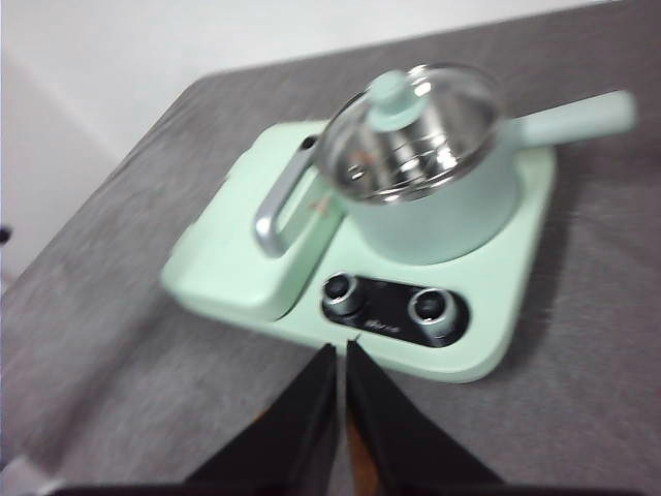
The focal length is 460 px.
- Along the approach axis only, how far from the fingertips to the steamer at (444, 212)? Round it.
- 23 centimetres
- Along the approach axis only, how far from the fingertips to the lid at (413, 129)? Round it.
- 29 centimetres
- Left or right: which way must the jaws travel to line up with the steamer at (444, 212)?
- right
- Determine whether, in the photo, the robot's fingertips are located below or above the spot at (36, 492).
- above
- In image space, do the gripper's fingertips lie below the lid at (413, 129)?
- yes
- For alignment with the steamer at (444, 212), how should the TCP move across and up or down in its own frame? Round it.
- right: 8 centimetres / down: 3 centimetres
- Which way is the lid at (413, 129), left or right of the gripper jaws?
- right
